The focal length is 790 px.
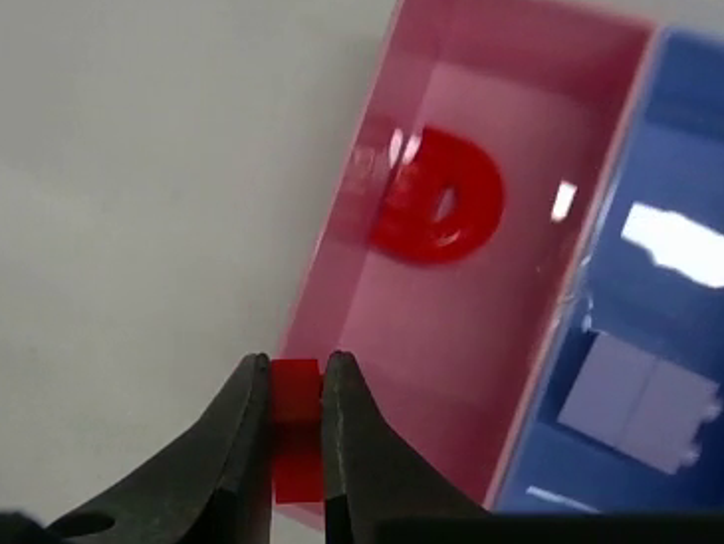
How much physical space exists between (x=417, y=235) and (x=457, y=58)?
0.225 feet

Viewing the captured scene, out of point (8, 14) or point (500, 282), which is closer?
point (500, 282)

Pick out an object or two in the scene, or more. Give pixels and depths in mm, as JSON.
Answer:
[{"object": "pale lilac brick", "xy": [643, 400], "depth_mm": 247}, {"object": "small red brick", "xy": [296, 453], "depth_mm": 128}, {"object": "pink bin", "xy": [479, 324], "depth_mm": 288}]

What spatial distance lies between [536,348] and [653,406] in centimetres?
5.0

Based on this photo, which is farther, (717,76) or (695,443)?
(695,443)

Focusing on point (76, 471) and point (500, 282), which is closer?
point (500, 282)

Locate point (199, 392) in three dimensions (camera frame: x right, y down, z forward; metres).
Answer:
(-0.065, 0.048, 0.311)

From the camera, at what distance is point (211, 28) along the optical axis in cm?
31.8

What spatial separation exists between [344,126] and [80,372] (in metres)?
0.15

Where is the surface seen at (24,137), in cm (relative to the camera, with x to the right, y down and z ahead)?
(-14.6, -5.8, 33.2)

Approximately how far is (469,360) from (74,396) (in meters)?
0.16

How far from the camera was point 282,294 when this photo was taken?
30.7cm

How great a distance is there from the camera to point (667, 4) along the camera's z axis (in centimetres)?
28.6

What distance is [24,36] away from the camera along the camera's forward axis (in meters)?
0.33

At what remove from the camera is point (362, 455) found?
9.4cm

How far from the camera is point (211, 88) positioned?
317 millimetres

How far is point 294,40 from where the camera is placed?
31.1cm

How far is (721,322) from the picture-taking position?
10.77 inches
